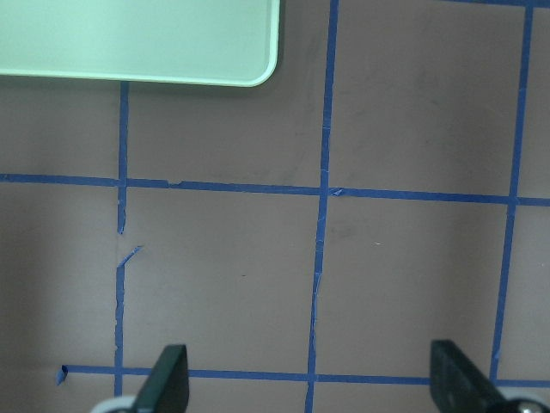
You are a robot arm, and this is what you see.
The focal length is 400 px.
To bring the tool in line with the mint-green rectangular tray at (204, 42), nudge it left.
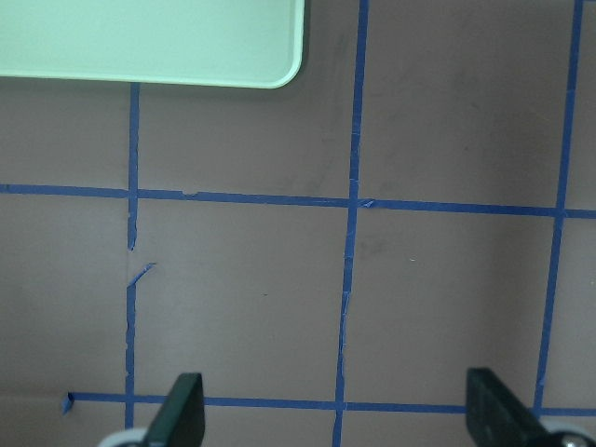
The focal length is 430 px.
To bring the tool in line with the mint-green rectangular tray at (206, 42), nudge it left.
